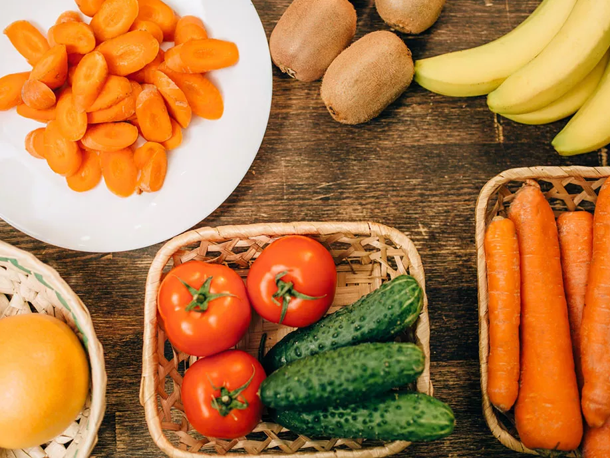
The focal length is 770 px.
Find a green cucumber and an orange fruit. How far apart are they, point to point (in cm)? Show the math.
Green cucumber: pixel (376, 419), depth ≈ 50.0 cm
Orange fruit: pixel (22, 381), depth ≈ 48.3 cm
Offset in the image plane ≈ 22.3 cm
Depth offset = 50.0 - 48.3 = 1.7 cm
Straight-line distance = √(offset in the image plane² + depth offset²) = √(22.3² + 1.7²) = 22.4 cm
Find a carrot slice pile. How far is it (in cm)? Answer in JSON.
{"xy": [110, 88], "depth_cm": 56.6}
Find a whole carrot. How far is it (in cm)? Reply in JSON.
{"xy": [543, 332], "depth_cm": 56.9}
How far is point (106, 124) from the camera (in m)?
0.579
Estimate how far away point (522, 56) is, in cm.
60.5
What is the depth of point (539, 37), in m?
0.606
